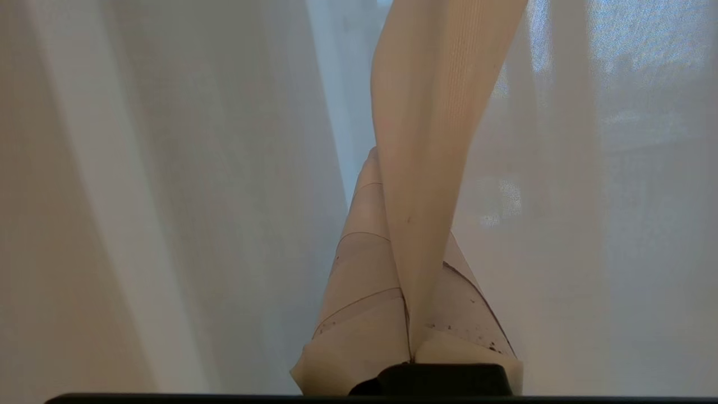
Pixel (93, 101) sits 33.5 centimetres from the camera.
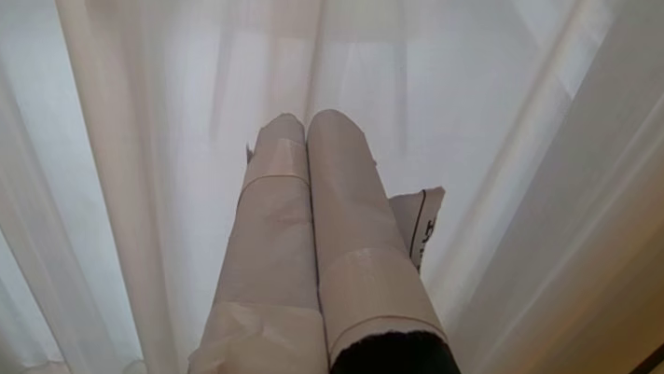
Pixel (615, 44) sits 58.5 centimetres from the camera.
